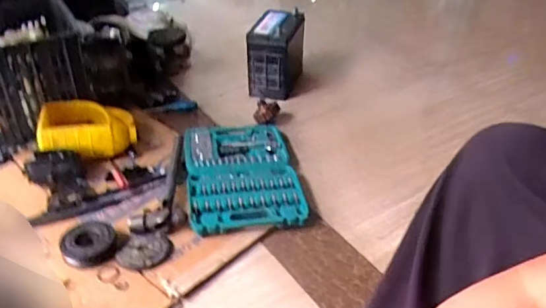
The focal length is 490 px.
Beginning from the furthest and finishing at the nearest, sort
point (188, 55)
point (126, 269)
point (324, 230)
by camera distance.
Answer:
point (188, 55), point (324, 230), point (126, 269)

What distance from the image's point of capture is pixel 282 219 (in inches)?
41.01

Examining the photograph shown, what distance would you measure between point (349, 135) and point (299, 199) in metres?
0.372

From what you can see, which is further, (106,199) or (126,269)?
(106,199)

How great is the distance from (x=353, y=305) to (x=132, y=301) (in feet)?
1.309

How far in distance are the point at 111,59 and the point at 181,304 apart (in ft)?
2.705

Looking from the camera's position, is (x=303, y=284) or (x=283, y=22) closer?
(x=303, y=284)

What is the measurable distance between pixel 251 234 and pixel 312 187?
0.210 m

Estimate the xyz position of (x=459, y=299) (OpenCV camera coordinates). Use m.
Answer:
(0.131, 0.102, 0.345)

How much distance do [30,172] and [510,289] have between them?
3.504 feet

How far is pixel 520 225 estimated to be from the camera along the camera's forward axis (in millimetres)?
378

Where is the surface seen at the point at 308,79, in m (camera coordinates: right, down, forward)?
(0.110, -0.227, 1.509)

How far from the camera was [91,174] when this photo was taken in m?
1.182

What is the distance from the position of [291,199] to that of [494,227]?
723 millimetres

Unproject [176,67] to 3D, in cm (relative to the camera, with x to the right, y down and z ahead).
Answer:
(-32.6, -29.0, 166.4)

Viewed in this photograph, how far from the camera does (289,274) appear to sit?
960 mm

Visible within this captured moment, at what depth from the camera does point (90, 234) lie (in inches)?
38.64

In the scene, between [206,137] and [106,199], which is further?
[206,137]

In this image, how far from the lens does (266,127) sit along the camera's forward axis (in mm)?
1310

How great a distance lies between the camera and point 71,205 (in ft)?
3.542

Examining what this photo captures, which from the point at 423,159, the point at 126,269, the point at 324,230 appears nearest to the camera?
the point at 126,269

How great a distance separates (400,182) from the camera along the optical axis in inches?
49.27

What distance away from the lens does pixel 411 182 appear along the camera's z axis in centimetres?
124.9
